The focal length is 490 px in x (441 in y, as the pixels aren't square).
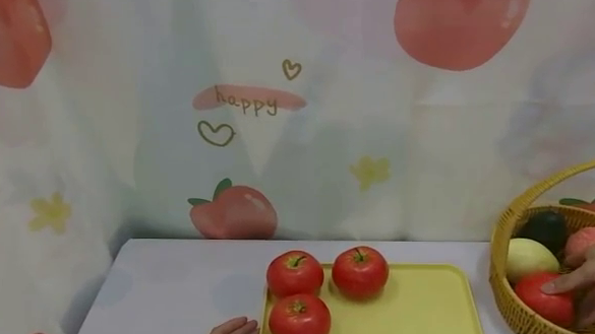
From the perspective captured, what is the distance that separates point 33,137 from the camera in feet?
2.185

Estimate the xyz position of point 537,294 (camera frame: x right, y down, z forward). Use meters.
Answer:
(0.313, 0.185, 0.621)

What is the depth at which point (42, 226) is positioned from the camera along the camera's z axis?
0.680m

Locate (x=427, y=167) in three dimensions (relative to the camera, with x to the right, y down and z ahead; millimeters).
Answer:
(193, 2, 726)

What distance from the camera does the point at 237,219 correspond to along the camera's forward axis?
0.837m

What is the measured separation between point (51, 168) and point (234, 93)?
0.284 m

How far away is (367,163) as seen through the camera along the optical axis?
2.357 ft

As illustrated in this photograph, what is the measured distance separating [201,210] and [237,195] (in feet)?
0.229

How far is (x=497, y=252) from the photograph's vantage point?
63.9cm

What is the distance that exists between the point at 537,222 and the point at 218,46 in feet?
1.753

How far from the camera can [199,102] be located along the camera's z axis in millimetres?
701

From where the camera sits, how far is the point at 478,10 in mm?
584

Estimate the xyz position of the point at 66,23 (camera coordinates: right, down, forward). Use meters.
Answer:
(-0.290, -0.199, 0.641)

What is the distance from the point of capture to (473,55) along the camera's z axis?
2.010 ft

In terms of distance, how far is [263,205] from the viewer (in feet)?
2.723
